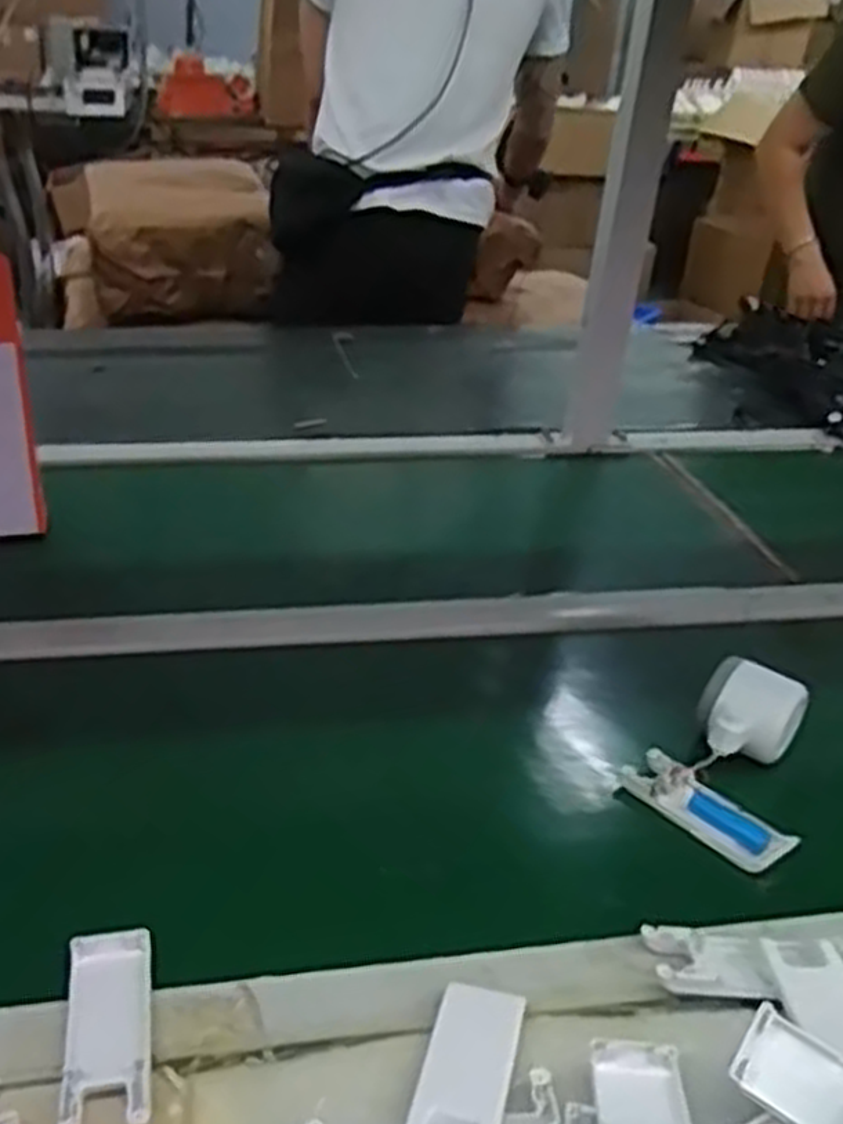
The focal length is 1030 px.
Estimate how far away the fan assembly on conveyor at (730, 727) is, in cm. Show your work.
Opposite edges: (796, 681), (690, 836)
Real size ≈ 12.1 cm
Size in the image = √((796 - 690)² + (836 - 681)²) = 188 px
Distance = focal length · real size / size in the image = 1030 · 12.1 / 188 = 66.3 cm
